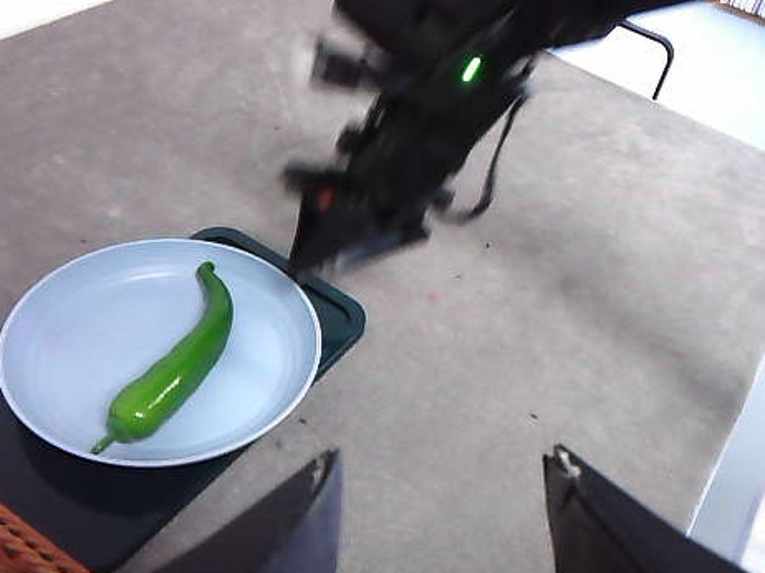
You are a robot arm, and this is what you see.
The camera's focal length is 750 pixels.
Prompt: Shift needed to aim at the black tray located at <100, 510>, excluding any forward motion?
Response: left: 0.201 meters and down: 0.186 meters

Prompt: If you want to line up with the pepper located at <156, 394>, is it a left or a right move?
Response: left

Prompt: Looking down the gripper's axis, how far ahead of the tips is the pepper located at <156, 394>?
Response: around 0.316 meters

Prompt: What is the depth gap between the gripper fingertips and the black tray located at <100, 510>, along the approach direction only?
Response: around 0.257 meters

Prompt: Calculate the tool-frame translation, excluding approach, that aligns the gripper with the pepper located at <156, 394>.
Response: left: 0.183 meters and down: 0.140 meters

